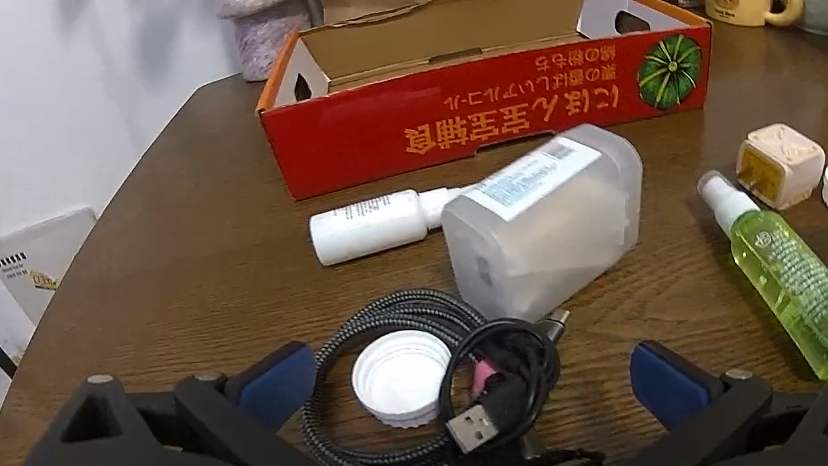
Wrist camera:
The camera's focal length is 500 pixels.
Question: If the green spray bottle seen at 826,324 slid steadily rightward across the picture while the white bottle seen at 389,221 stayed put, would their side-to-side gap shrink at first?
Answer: no

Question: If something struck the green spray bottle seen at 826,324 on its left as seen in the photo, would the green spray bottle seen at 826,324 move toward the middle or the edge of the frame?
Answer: the edge

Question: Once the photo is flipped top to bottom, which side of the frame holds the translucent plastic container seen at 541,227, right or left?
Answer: right

